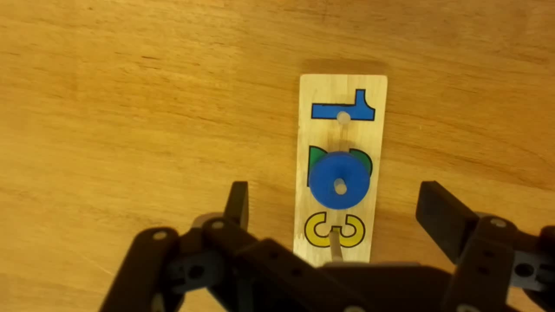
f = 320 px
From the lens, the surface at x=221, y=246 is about 102 mm away.
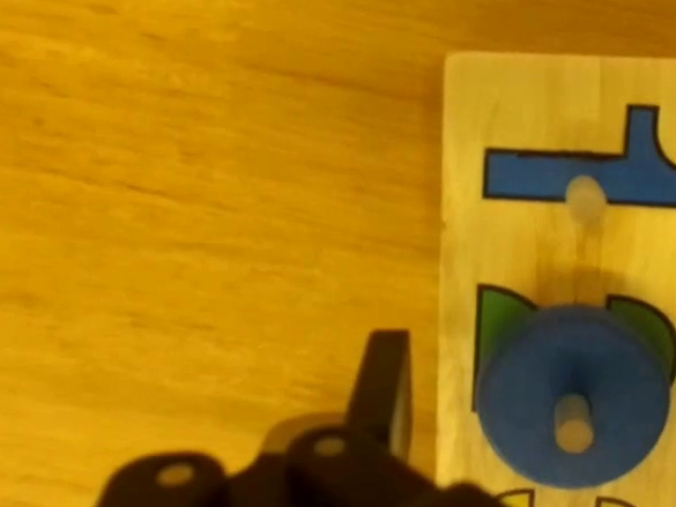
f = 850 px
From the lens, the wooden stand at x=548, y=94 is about 160 mm away.
